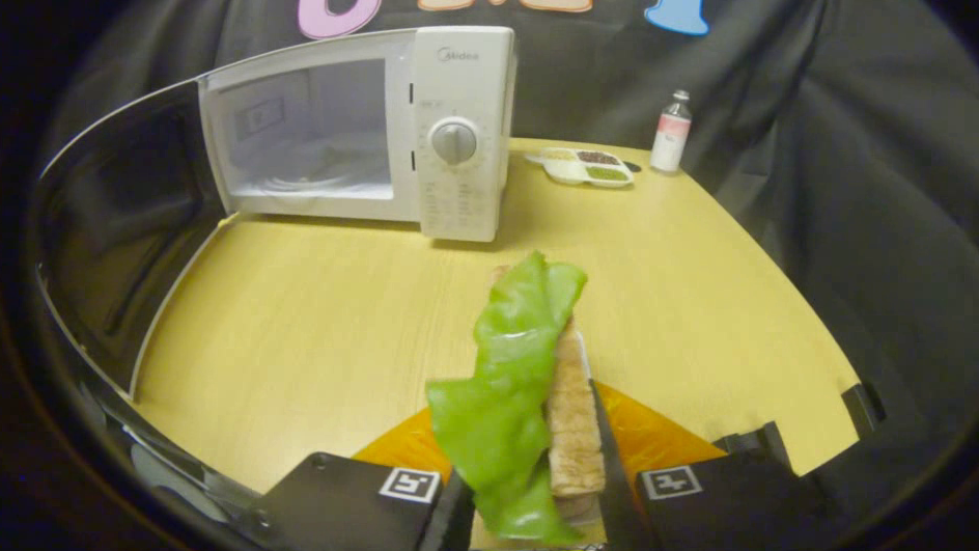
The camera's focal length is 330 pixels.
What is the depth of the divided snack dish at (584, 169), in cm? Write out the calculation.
True size: about 18.4 cm
Edge pixels: (533, 163), (632, 171)
Apparent size = sqrt((632 - 533)^2 + (171 - 163)^2) = 99 px
Distance from the camera = focal length * true size / apparent size = 330 * 18.4 / 99 = 61.3 cm
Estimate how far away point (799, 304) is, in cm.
33.4
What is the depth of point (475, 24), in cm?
53.9
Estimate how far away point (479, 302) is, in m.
0.303
